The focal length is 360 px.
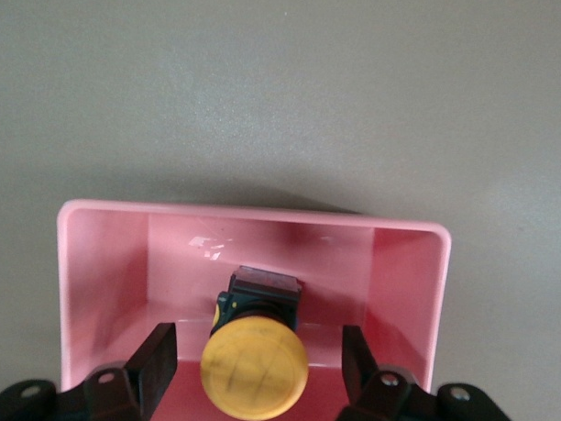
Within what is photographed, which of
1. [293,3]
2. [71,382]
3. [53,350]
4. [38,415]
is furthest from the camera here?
[53,350]

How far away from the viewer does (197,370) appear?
0.659 feet

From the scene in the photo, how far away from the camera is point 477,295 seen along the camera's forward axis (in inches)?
8.18

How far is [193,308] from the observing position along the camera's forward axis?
7.94 inches

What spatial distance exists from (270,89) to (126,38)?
79 mm

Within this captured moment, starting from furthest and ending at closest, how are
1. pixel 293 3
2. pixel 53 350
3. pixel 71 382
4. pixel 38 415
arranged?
pixel 53 350, pixel 293 3, pixel 71 382, pixel 38 415

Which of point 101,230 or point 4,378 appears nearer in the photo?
point 101,230

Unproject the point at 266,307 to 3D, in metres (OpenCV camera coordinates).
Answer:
(-0.006, 0.043, 0.157)

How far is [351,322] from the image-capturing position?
0.675 feet

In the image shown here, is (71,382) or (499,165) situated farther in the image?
(499,165)

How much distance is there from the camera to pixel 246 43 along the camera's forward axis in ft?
0.61

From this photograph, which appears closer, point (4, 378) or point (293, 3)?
point (293, 3)

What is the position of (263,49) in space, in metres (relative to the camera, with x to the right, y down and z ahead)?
(-0.009, -0.085, 0.187)

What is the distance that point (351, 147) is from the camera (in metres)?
0.20

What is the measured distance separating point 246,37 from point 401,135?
0.325 ft

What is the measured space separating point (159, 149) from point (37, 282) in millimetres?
103

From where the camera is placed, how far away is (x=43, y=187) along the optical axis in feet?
0.64

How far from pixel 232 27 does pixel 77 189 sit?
4.76 inches

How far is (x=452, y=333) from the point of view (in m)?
0.21

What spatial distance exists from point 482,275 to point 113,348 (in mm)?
203

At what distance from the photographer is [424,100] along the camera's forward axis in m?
0.19

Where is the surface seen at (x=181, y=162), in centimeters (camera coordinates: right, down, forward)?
(-5.4, -2.6, 19.4)

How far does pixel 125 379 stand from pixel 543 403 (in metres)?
0.25
